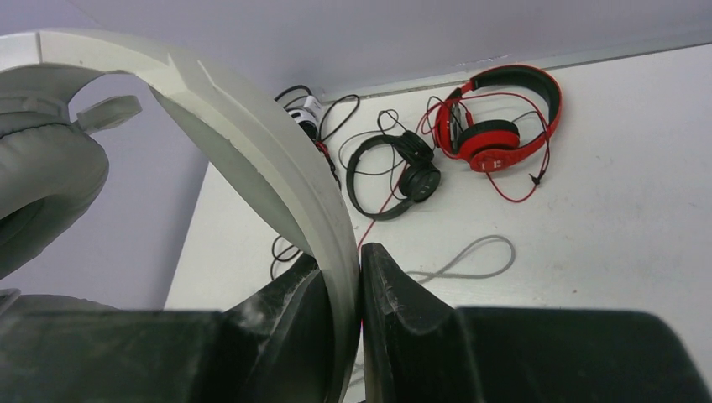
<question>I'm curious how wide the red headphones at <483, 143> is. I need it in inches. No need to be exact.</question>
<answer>8 in</answer>
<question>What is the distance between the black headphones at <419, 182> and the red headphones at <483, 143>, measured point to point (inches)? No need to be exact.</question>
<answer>They're about 4 in apart.</answer>
